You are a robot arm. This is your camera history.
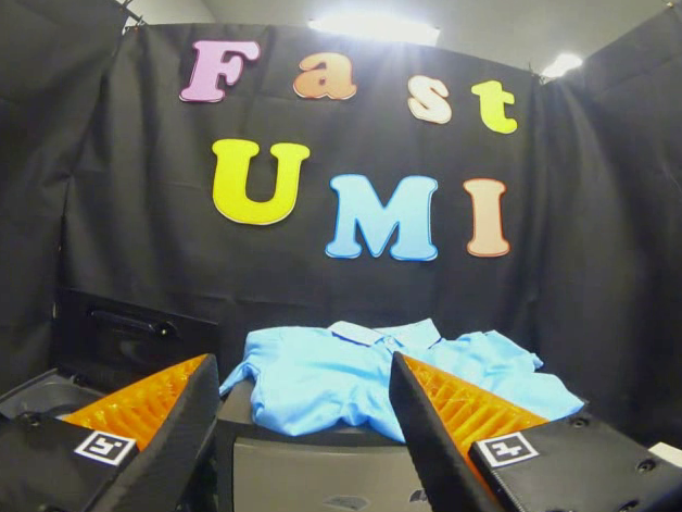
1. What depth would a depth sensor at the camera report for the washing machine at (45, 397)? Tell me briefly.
Maybe 46.1 cm.
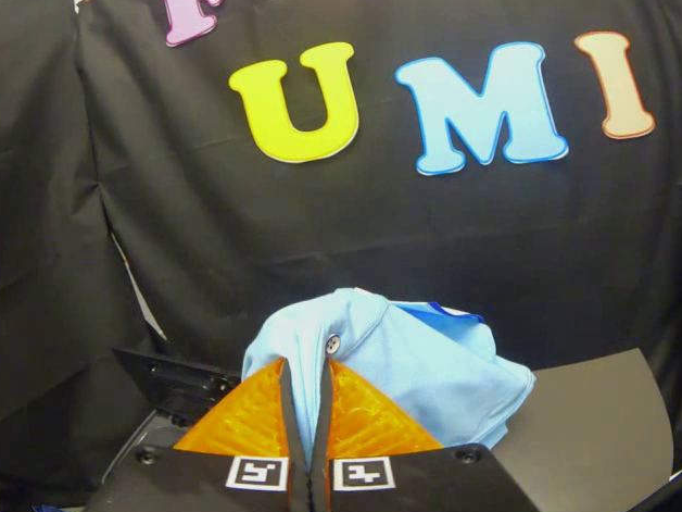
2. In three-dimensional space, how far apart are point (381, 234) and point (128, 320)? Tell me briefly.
My estimate is 78.2 cm.
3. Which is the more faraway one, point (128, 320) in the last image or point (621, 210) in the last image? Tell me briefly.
The more distant is point (128, 320) in the last image.
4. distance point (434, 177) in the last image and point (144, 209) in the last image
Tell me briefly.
I get 76.5 cm.
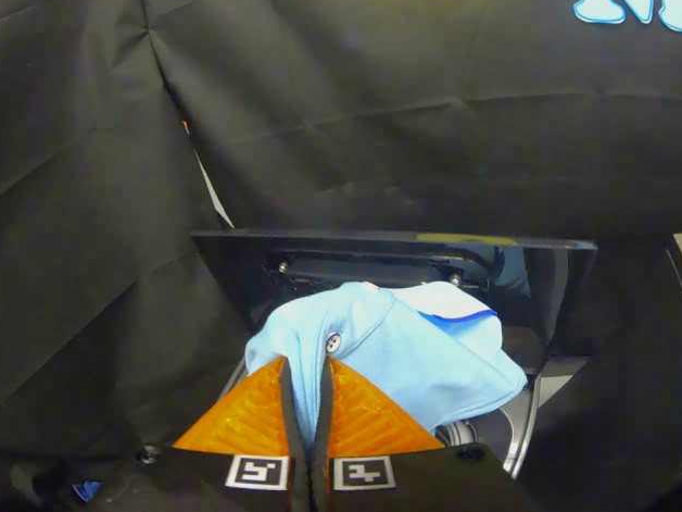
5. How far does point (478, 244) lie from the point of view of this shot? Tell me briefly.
Approximately 24.0 cm.
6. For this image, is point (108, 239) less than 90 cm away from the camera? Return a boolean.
True
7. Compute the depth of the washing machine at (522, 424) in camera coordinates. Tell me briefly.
Its depth is about 27.6 cm.
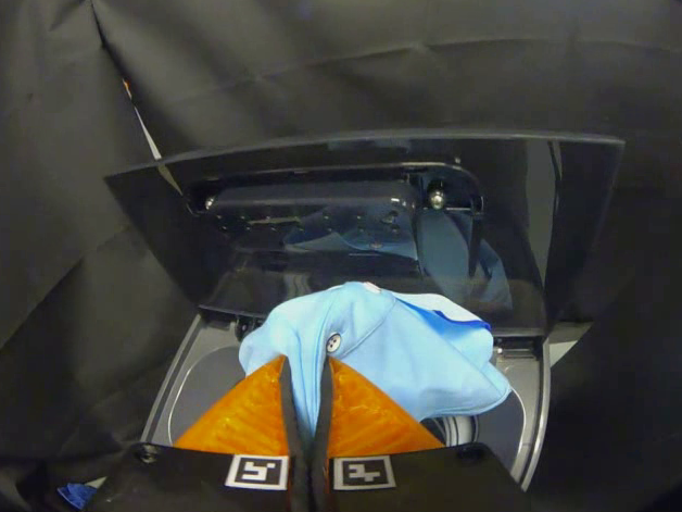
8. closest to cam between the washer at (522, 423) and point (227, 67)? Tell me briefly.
The washer at (522, 423) is nearer the lens.
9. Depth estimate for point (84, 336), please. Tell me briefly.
Roughly 59.0 cm from the viewpoint.
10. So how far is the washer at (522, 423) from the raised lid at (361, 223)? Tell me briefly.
Looks like 21.7 cm.
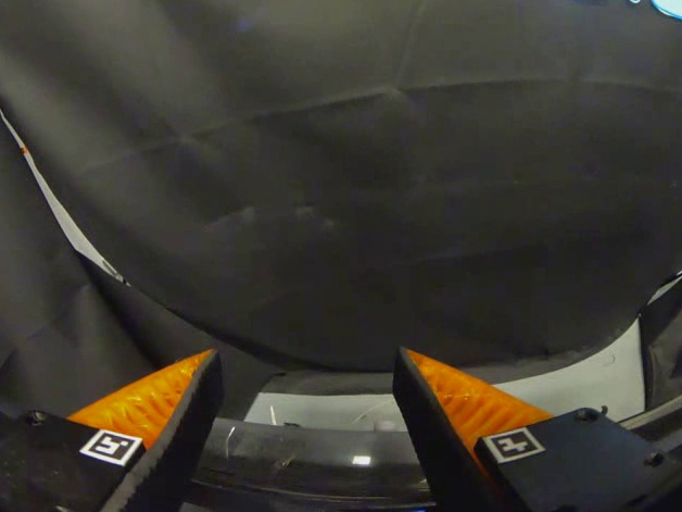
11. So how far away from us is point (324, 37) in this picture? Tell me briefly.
Close to 38.5 cm.
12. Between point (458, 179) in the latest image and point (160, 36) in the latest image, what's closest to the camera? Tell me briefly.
The nearer one is point (160, 36) in the latest image.
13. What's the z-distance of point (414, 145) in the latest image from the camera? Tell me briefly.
Close to 51.1 cm.
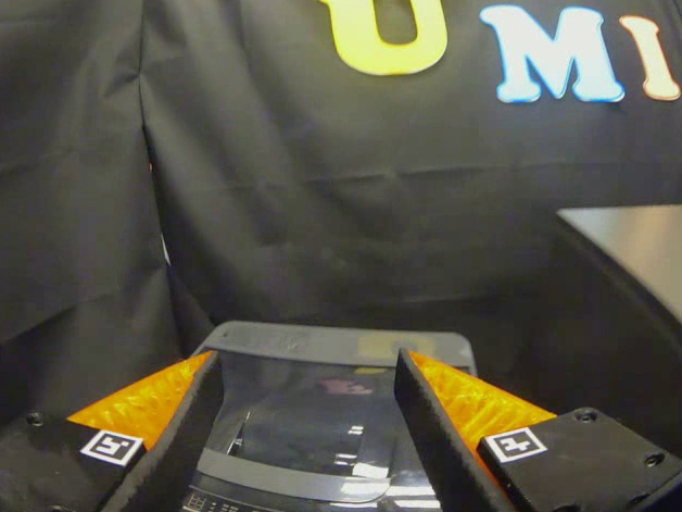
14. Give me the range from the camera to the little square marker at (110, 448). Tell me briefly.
The camera is 6.3 cm from the little square marker at (110, 448).
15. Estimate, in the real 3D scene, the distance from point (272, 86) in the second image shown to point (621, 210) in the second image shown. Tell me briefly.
About 94.5 cm.
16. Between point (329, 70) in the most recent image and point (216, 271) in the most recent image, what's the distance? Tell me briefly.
Best guess: 63.0 cm.
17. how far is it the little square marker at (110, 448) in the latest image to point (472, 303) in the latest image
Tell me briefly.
Roughly 95.1 cm.
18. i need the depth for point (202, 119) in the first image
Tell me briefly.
Estimated at 106.2 cm.
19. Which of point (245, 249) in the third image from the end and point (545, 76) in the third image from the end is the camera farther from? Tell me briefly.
Point (545, 76) in the third image from the end lies farther out.
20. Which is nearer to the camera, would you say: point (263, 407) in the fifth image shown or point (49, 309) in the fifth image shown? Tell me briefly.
The closer one is point (49, 309) in the fifth image shown.
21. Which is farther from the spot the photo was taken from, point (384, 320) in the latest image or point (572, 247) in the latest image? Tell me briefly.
Point (384, 320) in the latest image lies farther out.
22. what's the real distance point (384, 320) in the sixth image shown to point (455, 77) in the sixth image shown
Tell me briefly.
The distance is about 73.2 cm.
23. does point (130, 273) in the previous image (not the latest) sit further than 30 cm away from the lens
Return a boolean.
True
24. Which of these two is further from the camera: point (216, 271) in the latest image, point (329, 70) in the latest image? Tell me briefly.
Point (216, 271) in the latest image lies farther out.
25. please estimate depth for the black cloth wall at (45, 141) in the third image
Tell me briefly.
Its depth is about 44.7 cm.
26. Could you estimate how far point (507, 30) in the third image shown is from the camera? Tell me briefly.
It's about 48.7 cm away.
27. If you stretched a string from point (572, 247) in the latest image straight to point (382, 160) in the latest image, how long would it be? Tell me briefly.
Somewhere around 59.0 cm.
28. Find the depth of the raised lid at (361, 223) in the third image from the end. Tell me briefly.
It's roughly 21.5 cm from the lens.
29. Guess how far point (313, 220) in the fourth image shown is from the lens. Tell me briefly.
22.3 cm, roughly.
